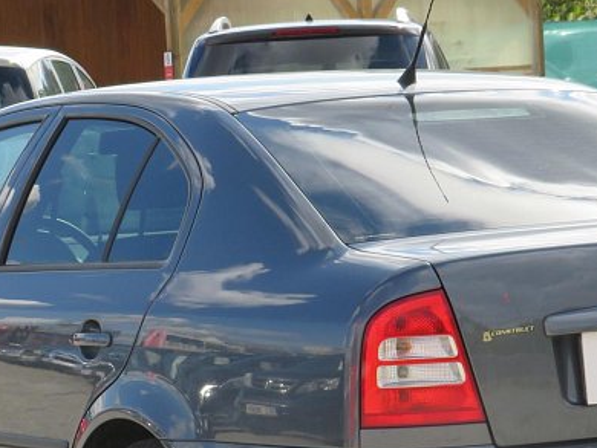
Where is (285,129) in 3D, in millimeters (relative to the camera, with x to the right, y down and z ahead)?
(-32, -234, 5044)

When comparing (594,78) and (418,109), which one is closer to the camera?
(418,109)

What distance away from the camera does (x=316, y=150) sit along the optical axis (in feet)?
16.2

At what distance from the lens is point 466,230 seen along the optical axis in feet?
15.3

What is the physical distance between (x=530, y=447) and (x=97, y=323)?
1250mm

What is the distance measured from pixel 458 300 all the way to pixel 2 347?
160 centimetres

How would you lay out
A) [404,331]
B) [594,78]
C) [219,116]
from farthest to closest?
[594,78] → [219,116] → [404,331]

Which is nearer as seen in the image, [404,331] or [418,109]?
[404,331]

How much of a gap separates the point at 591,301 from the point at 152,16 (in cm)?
2787

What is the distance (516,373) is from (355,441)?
1.22 ft

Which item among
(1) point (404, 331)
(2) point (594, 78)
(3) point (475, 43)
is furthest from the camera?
(2) point (594, 78)

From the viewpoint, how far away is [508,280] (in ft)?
14.4

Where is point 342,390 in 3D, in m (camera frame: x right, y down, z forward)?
(0.09, 0.35, 4.34)

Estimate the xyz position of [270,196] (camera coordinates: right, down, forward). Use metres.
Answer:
(-0.07, -0.06, 4.79)

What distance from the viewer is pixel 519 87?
5.52 meters

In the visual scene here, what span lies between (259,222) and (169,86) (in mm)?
952

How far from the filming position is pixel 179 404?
15.4ft

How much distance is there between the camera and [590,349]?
440 cm

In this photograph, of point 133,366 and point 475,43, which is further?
point 475,43

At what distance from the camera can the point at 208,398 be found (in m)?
4.64

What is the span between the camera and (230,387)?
458 centimetres

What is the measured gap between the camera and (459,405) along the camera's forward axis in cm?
432

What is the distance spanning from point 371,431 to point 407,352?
186 mm
